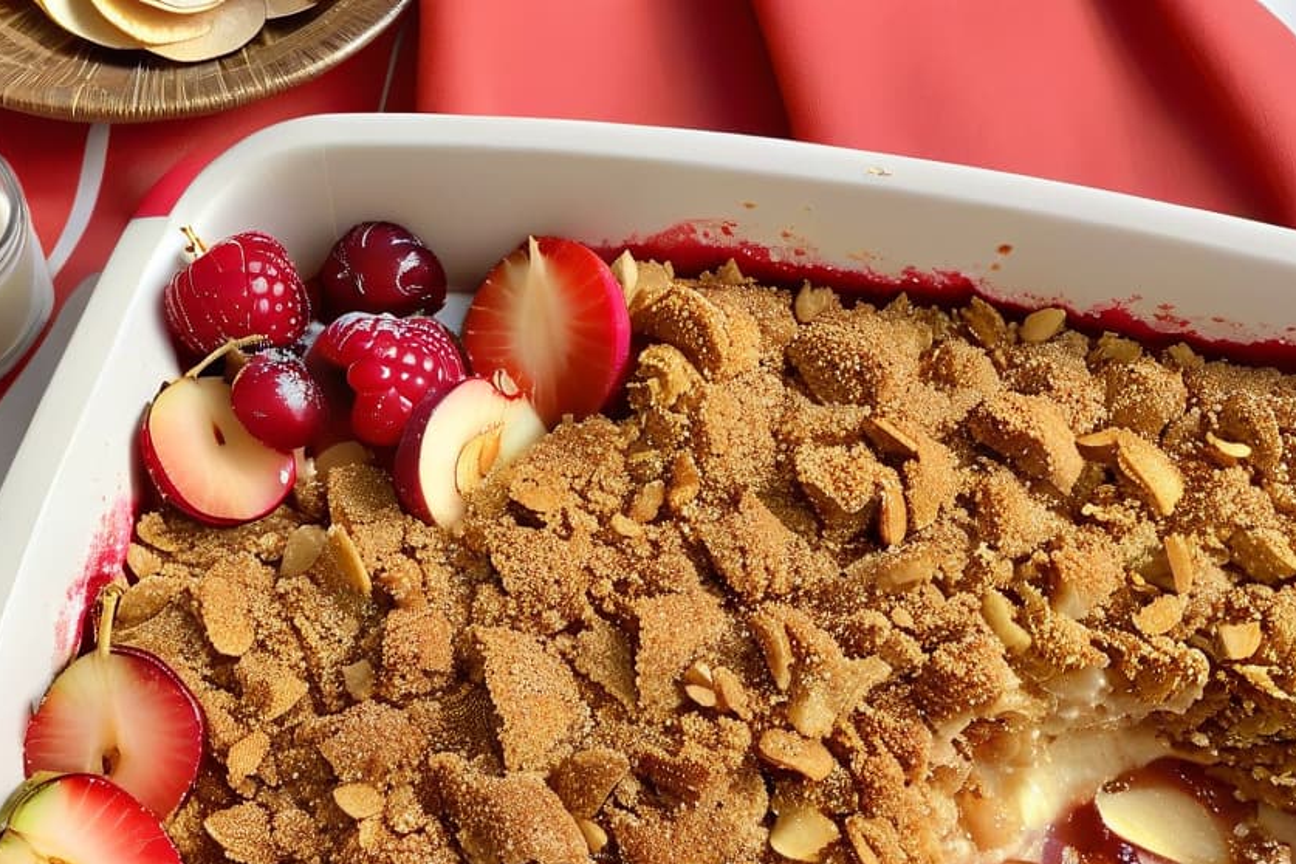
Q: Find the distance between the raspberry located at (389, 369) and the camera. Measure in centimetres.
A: ~37.4 cm
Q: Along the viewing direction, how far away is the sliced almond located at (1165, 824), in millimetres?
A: ~377 mm
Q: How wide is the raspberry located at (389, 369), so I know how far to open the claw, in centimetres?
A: ~2.6 cm
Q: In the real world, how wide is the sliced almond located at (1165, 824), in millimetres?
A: ~14 mm
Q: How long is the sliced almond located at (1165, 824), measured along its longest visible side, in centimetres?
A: ~2.8 cm
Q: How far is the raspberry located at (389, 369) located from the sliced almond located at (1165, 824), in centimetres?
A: ~17.8 cm
